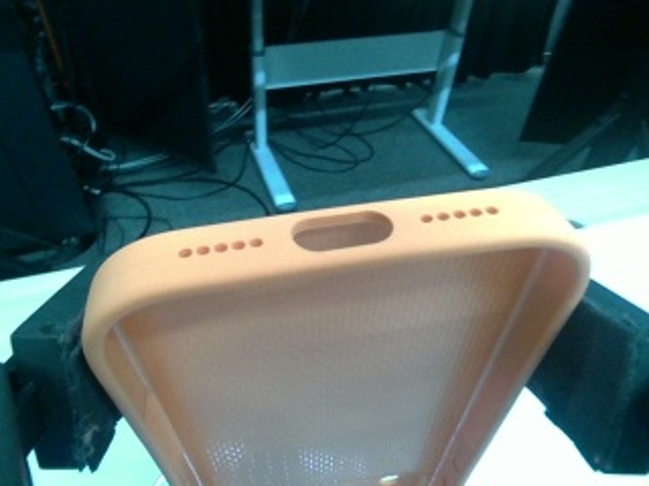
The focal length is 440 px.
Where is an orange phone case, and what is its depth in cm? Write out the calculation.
Pixel: (341, 335)
Edges: (82, 338), (554, 338)
Size in pixels = 554 − 82 = 472 px
True size ≈ 7.5 cm
Depth = focal length × true size ÷ size in pixels = 440 × 7.5 ÷ 472 = 7.0 cm
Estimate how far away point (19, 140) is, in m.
1.084
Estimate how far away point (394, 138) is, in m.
1.842
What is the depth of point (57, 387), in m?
0.065
